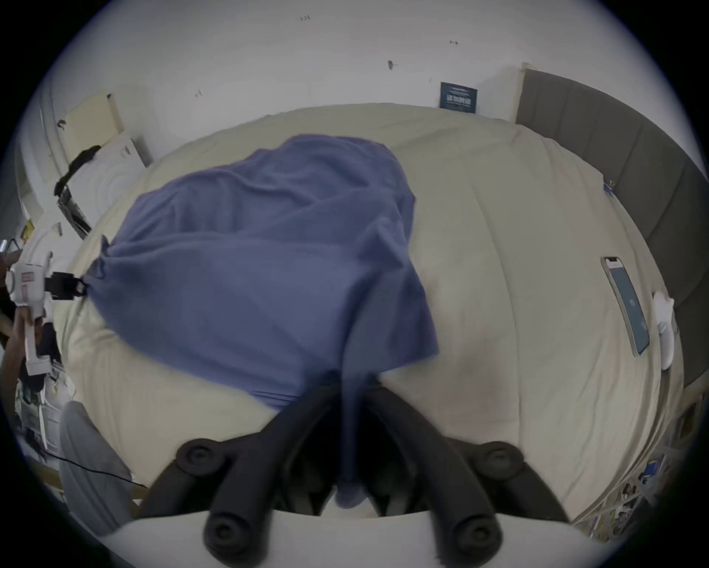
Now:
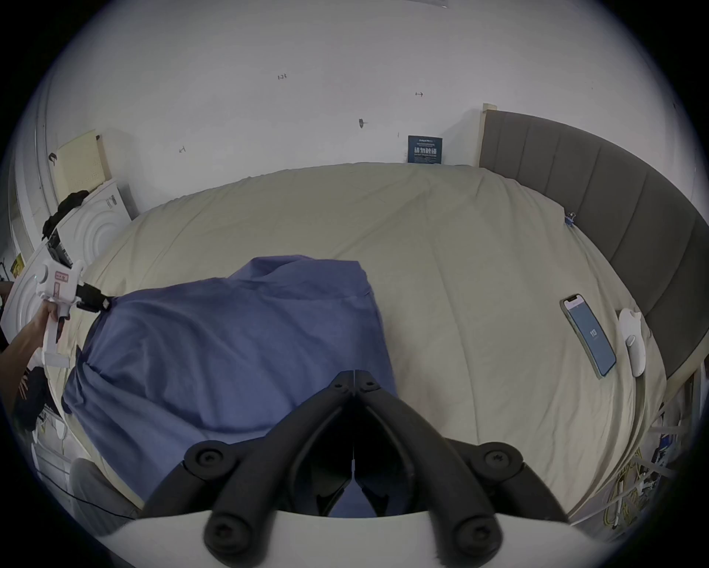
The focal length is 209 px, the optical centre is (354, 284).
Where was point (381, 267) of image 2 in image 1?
[407, 178]
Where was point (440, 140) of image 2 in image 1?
[475, 91]
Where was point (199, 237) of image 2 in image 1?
[209, 163]
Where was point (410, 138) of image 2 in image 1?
[443, 84]
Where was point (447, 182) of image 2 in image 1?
[481, 126]
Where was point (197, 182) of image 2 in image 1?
[214, 124]
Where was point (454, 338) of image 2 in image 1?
[493, 259]
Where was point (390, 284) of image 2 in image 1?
[417, 194]
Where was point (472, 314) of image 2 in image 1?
[513, 240]
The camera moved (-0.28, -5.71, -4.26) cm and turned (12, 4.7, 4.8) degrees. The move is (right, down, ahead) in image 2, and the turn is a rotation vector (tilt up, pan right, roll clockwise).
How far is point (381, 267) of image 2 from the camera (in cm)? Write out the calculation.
Match in image 1: (407, 178)
Lens distortion: too large to triangulate
Estimated depth ≈ 29.8 cm
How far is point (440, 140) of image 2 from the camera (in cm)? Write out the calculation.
Match in image 1: (475, 91)
Lens distortion: too large to triangulate
Estimated depth ≈ 82.3 cm
